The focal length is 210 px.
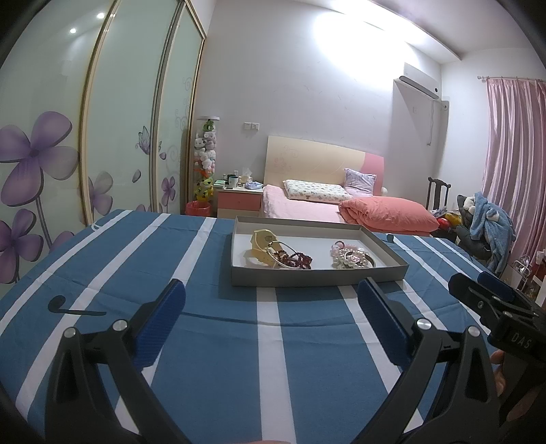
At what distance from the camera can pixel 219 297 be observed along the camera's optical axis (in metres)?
0.268

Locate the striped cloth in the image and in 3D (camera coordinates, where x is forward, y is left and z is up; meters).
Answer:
(212,342), at (0.196, 0.066, -0.130)

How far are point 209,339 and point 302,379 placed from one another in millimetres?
109

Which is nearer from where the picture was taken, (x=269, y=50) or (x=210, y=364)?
(x=210, y=364)

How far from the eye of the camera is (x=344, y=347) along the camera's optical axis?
8.07 inches

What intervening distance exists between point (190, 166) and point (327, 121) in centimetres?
163.3

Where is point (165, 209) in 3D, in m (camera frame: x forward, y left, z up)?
(1.710, 0.960, 0.116)

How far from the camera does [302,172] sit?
7.517 ft

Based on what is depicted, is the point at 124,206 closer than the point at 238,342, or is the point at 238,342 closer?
the point at 238,342

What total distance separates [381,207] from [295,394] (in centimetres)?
137.9

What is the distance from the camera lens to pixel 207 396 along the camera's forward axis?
5.24 inches

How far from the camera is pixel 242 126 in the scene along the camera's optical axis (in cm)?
212.5

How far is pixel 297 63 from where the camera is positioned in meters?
1.888

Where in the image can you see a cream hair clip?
(261,248)

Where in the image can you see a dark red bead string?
[295,260]

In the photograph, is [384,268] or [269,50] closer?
[384,268]

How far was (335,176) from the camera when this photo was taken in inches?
91.50

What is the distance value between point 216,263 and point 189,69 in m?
2.201

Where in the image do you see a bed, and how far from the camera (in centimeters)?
(307, 211), 167.1 centimeters

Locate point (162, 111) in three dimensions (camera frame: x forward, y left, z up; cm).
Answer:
(130.8, 86.1, 87.3)

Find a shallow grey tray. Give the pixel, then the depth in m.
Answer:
(317, 280), 0.309 m

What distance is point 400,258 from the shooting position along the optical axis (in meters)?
0.363
